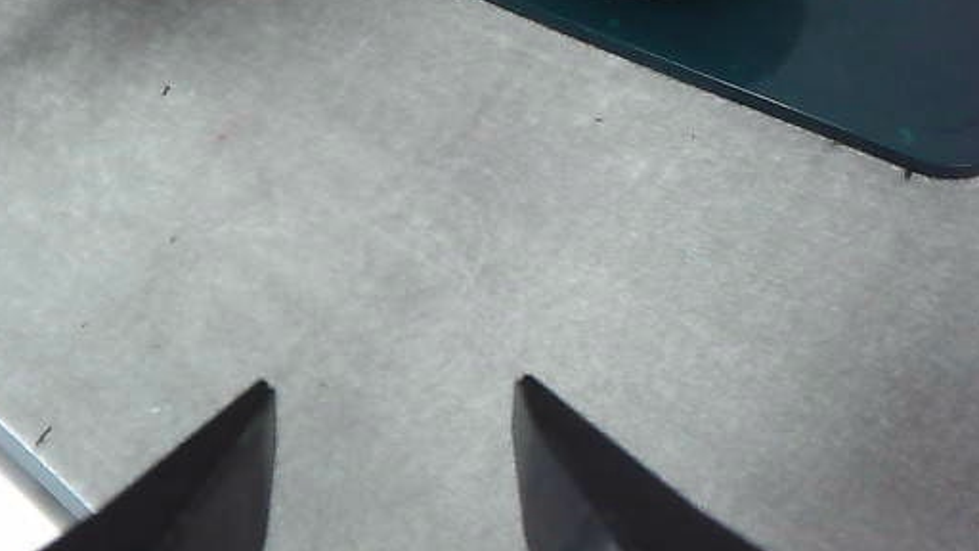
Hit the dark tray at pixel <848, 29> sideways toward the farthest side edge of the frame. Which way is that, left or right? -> Left
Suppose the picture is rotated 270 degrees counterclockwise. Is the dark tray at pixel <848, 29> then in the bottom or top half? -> Bottom
